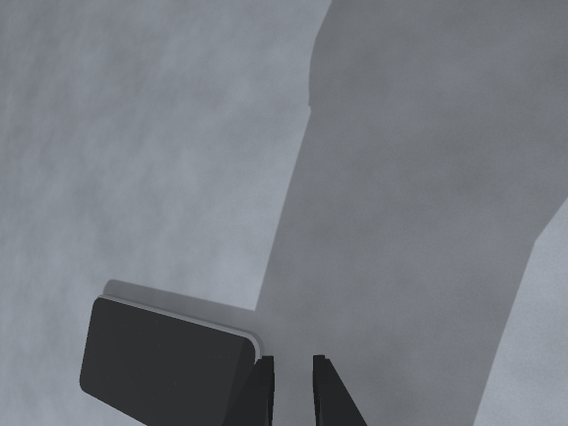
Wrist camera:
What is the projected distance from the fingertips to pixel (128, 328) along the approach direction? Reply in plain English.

About 61 mm along the axis.

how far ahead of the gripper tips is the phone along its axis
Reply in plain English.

Still 37 mm.

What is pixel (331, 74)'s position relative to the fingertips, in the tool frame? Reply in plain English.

Head 24 mm right, 139 mm up and 89 mm forward.

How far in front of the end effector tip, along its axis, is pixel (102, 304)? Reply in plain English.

79 mm ahead.

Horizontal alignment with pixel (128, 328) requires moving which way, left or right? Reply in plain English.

Should be left.

